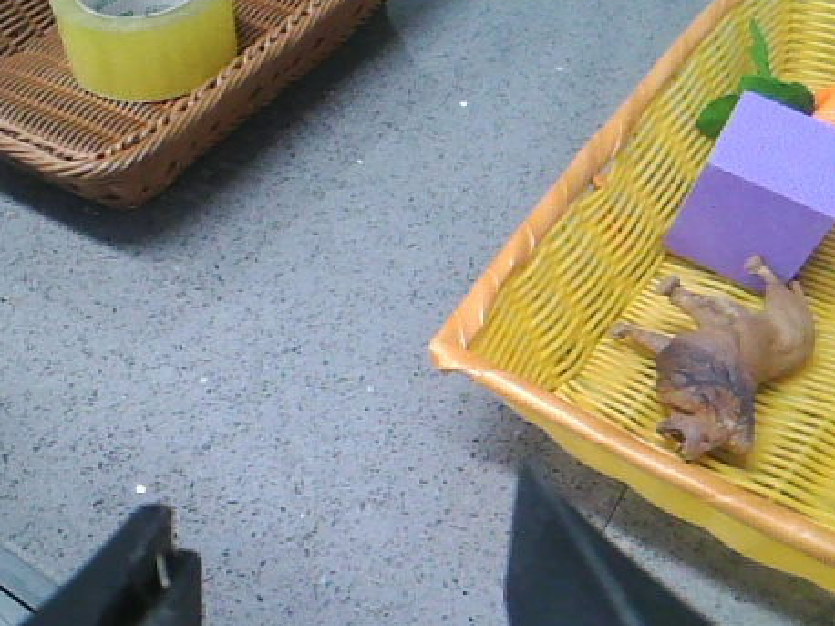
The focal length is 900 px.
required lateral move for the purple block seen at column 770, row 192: Right.
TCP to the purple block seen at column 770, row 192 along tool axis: 29.2 centimeters.
